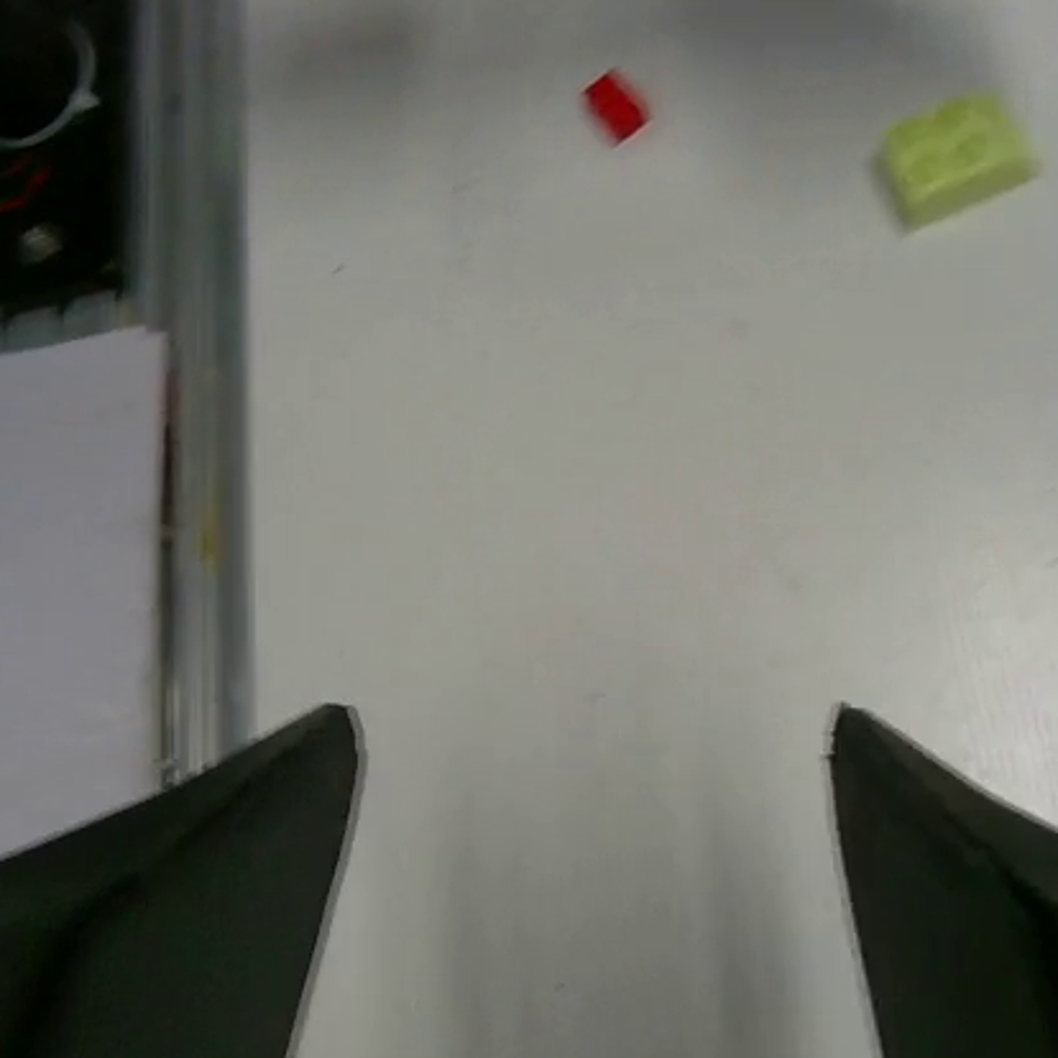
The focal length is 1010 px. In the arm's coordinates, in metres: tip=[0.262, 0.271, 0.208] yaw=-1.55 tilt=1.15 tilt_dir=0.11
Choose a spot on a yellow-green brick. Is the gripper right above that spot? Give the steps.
Yellow-green brick: pixel (957, 157)
Where the gripper would land: (732, 817)
Gap right in the image ≈ 0.085 m
Gap up in the image ≈ 0.220 m
Image right, in the arm's axes = (cos(yaw), sin(yaw)) = (cos(-1.55), sin(-1.55)) = (0.021, -1.000)
Image up, in the arm's axes = (-sin(yaw), cos(yaw)) = (1.000, 0.021)
Move = gap right · image right + gap up · image up = 0.085 · (0.021, -1.000) + 0.220 · (1.000, 0.021) = (0.222, -0.080) m
Goal = tip + move = (0.262, 0.271) + (0.222, -0.080) = (0.484, 0.191) m
Length of the move = √(0.222² + (-0.080)²) = 0.236 m
Lined up (within 0.02 m)? 0.236 ≥ 0.02, so no
